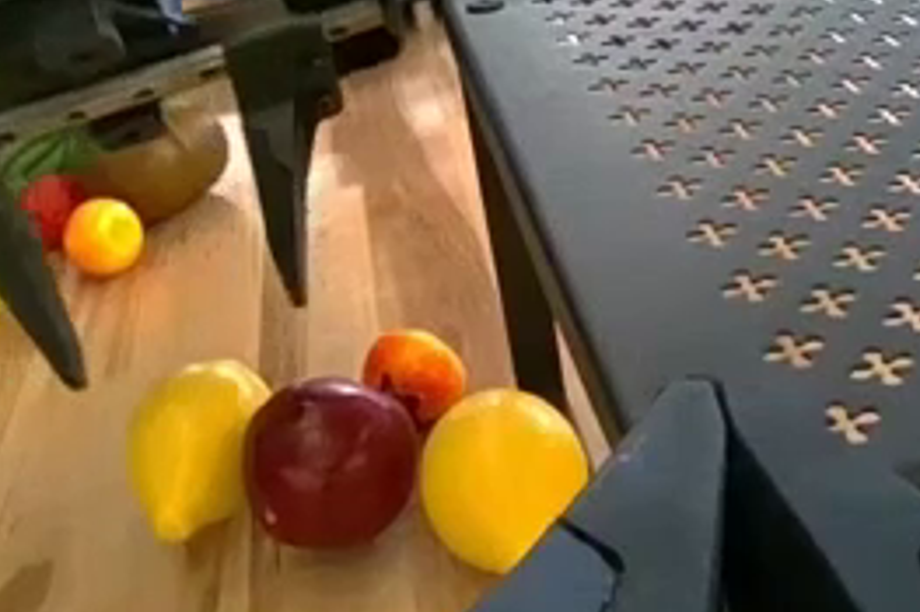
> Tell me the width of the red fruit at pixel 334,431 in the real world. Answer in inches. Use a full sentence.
The real-world width of the red fruit at pixel 334,431 is close to 1.8 inches.
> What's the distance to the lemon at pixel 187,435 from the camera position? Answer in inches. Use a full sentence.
The lemon at pixel 187,435 lies at roughly 12.6 inches from the camera.
